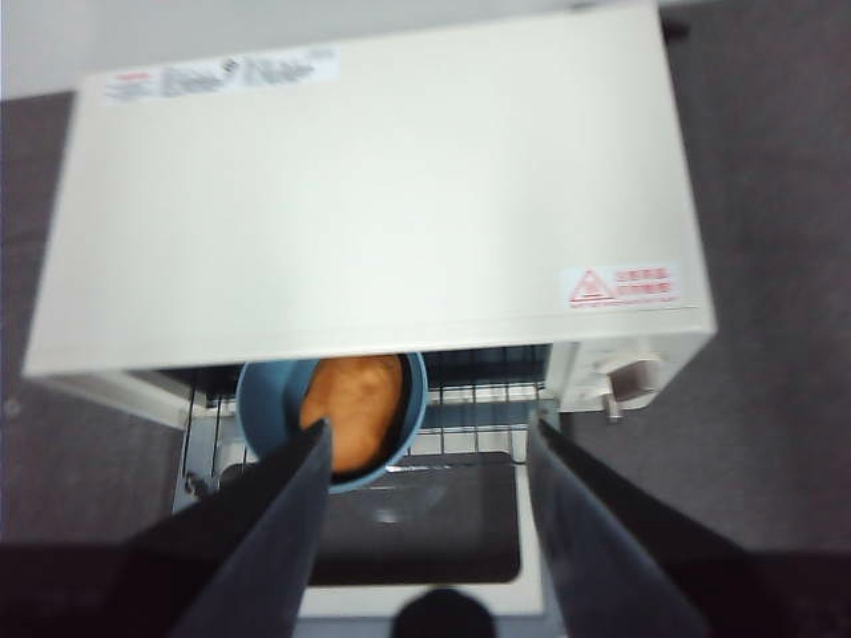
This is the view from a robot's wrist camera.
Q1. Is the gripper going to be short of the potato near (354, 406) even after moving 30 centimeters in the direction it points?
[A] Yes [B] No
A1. B

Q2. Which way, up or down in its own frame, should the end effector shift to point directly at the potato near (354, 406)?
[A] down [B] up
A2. A

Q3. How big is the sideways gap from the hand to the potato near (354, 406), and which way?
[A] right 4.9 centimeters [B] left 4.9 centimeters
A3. B

